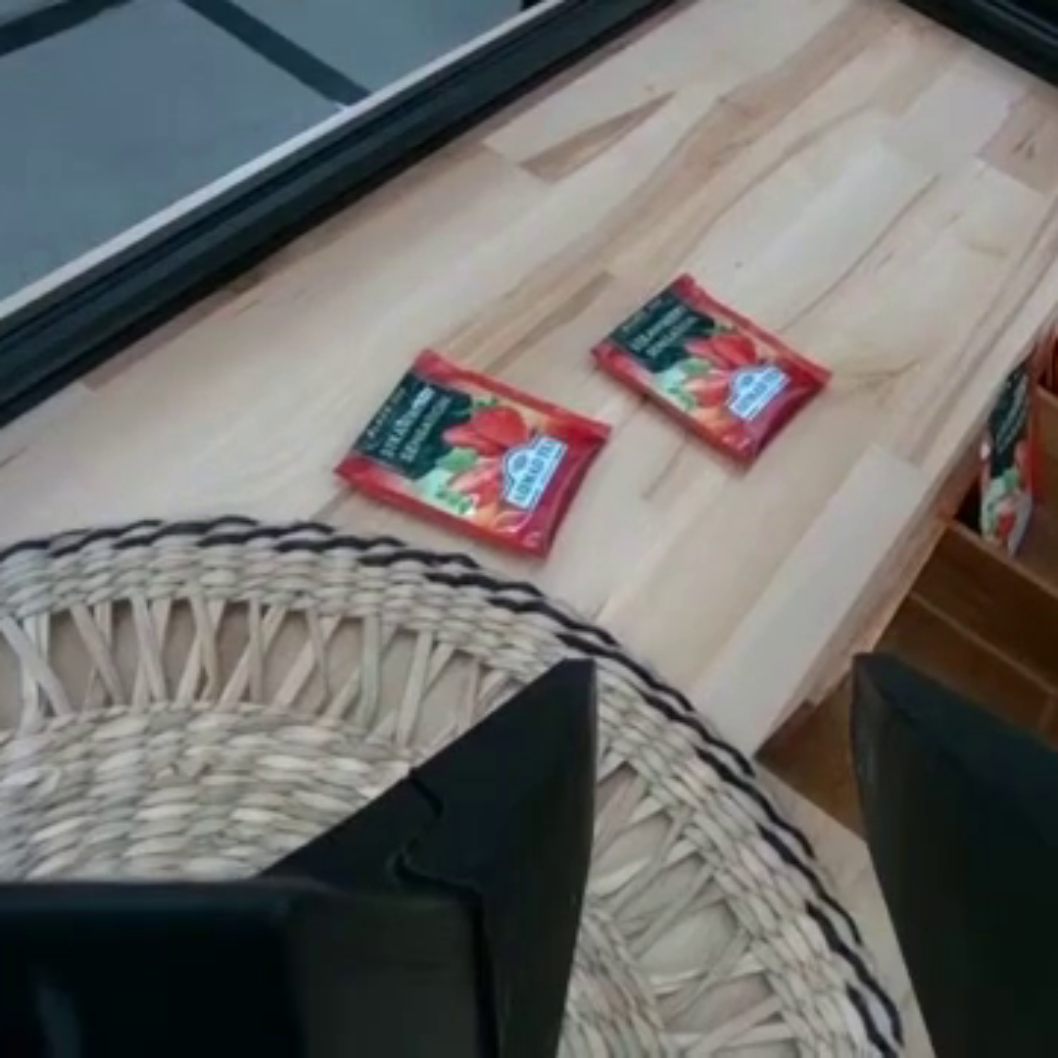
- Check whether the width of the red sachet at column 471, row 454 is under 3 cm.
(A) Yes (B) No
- (B) No
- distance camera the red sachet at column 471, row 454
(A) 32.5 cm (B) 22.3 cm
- (A) 32.5 cm
